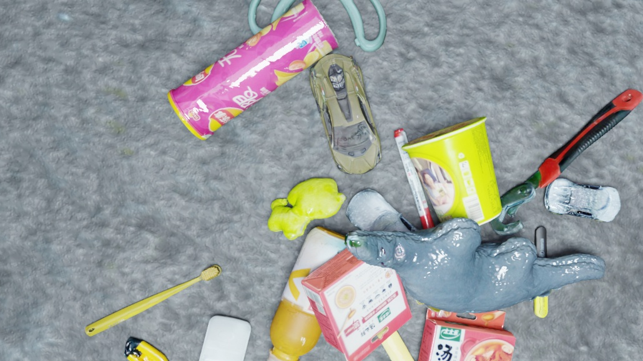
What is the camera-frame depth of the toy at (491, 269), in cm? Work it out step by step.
Edge pixels: (356, 258), (601, 259)
Real span parallel to the image plane ≈ 30.3 cm
Span in the image = √((601 - 356)² + (259 - 258)²) = 245 px
Focal length ≈ 570 px
Distance = focal length × real span / span in the image = 570 × 30.3 / 245 = 70.5 cm
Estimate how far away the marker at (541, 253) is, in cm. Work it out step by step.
Edge pixels: (540, 225), (540, 318)
Real span parallel to the image plane ≈ 12.6 cm
Span in the image = 318 - 225 = 93 px
Distance = focal length × real span / span in the image = 570 × 12.6 / 93 = 77.2 cm
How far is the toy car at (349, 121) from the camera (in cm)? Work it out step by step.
Edge pixels: (328, 54), (361, 173)
Real span parallel to the image plane ≈ 16.1 cm
Span in the image = √((361 - 328)² + (173 - 54)²) = 123 px
Distance = focal length × real span / span in the image = 570 × 16.1 / 123 = 74.6 cm
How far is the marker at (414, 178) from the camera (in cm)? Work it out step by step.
Edge pixels: (397, 128), (428, 228)
Real span parallel to the image plane ≈ 13.9 cm
Span in the image = √((428 - 397)² + (228 - 128)²) = 105 px
Distance = focal length × real span / span in the image = 570 × 13.9 / 105 = 75.5 cm
